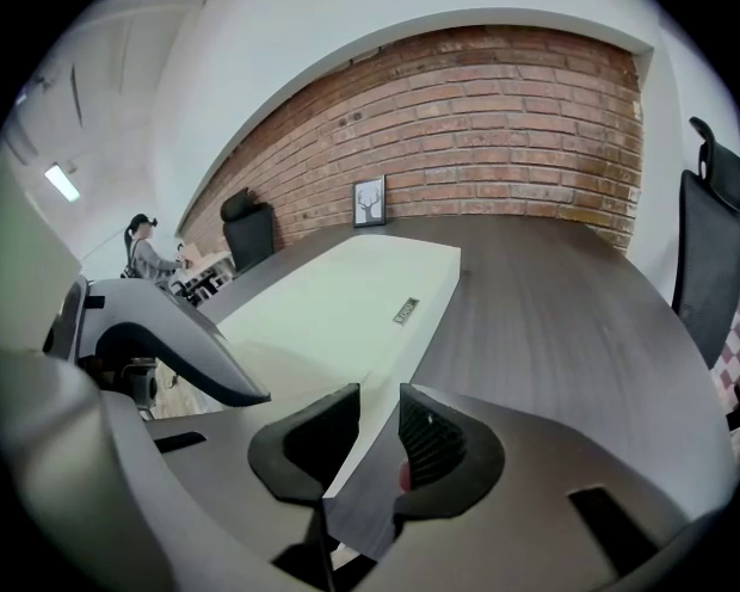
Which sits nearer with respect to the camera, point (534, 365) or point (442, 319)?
point (534, 365)

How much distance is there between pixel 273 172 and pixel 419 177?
0.824 metres

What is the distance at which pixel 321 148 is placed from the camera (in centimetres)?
66.5

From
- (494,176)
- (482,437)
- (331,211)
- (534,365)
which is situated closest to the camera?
(482,437)

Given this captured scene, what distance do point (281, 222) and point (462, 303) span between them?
119.1 cm

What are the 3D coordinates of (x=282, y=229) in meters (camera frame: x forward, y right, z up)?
(1.094, -0.584, 0.442)

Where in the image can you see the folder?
(344, 303)

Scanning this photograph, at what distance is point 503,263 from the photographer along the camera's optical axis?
0.286 metres

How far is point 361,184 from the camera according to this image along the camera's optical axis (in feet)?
2.251

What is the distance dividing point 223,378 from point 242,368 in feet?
0.033

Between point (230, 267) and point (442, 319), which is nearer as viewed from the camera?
point (442, 319)

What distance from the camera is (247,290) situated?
1.561 feet

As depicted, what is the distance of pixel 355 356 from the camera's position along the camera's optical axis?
0.132 metres

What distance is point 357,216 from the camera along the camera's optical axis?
2.380 feet

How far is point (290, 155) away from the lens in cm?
74.3

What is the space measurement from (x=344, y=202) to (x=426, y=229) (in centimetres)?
45.9

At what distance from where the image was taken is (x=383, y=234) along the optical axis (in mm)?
578

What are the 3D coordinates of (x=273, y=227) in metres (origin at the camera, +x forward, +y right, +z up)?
(1.122, -0.665, 0.476)
